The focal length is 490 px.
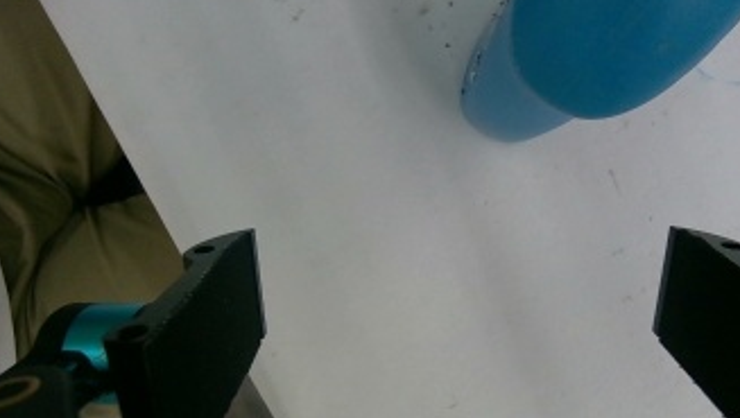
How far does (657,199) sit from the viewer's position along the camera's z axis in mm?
258

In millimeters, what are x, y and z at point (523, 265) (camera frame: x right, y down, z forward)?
(86, 32, 268)

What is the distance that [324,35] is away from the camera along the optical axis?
266 mm

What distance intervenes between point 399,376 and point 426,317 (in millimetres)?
39

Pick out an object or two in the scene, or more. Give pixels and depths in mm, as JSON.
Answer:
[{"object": "blue bottle", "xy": [607, 30], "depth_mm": 101}]

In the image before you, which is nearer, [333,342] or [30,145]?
[333,342]

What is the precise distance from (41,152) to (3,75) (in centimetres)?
6.4

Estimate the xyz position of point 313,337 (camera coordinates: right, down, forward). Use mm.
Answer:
(-32, 74, 282)

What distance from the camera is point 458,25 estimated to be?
0.26 meters

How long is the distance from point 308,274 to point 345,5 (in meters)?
0.15

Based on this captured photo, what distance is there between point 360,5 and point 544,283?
18.1 centimetres

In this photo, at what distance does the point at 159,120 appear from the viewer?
27.8 cm

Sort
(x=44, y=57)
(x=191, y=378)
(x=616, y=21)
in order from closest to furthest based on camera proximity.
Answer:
(x=191, y=378) → (x=616, y=21) → (x=44, y=57)

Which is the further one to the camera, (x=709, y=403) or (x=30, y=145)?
(x=30, y=145)

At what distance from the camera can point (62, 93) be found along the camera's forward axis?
1.385 feet

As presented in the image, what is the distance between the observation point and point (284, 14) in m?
0.27

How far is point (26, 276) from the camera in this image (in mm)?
403

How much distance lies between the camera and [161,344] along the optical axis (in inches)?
2.70
